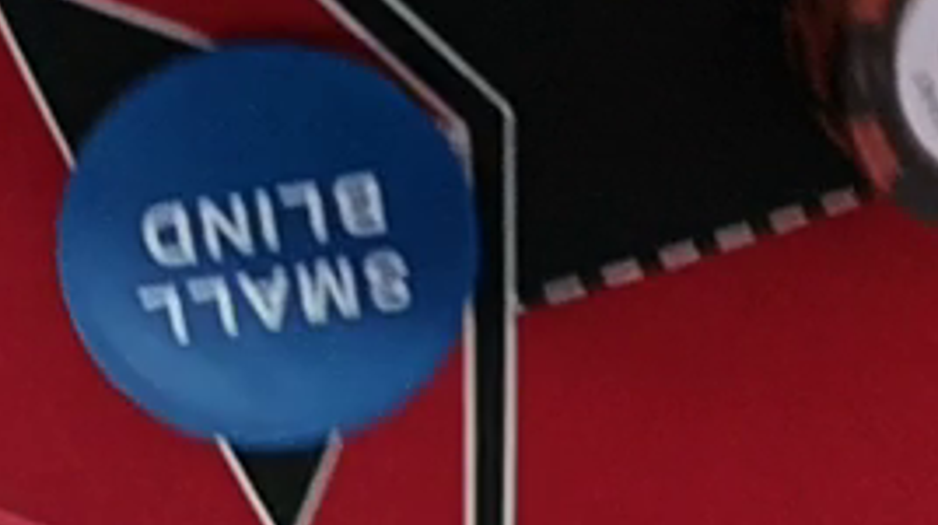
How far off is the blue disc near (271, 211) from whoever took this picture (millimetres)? Around 137 millimetres
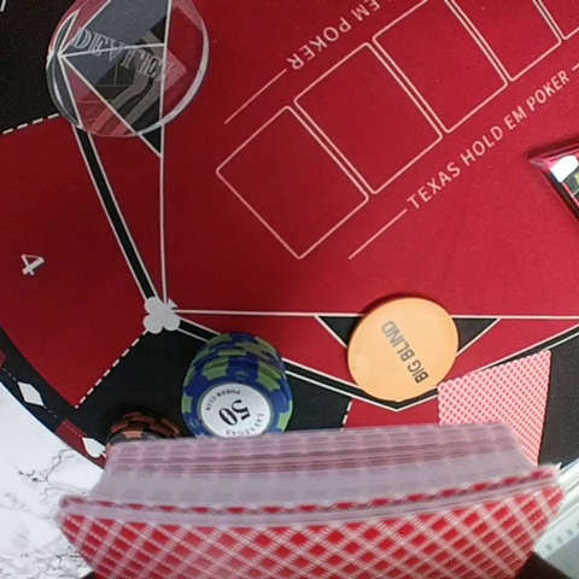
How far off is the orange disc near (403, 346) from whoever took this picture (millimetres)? Around 166 millimetres
